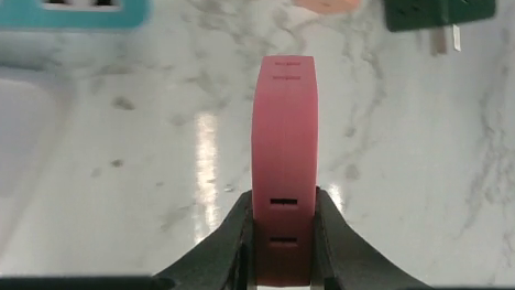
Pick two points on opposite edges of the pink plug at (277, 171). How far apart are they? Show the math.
Physical span: about 1.6 cm
Endpoints: (252, 171), (316, 171)
Span in pixels = 316 - 252 = 64 px
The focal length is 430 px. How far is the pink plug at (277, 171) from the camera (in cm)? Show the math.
Distance from the camera = focal length * physical span / span in pixels = 430 * 1.6 / 64 = 10.8 cm
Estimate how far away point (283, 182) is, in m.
0.110
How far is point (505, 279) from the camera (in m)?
0.433
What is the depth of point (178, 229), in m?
0.266
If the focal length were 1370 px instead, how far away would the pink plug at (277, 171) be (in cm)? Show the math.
Distance from the camera = focal length * physical span / span in pixels = 1370 * 1.6 / 64 = 34.2 cm
